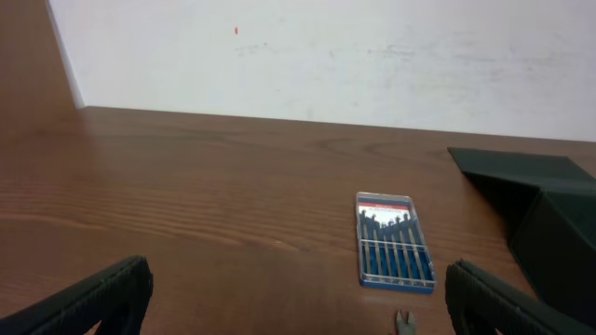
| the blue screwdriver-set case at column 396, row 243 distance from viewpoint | 12.5 in. |
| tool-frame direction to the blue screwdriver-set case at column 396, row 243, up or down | Down. |
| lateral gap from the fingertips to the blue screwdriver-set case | 4.0 in right. |
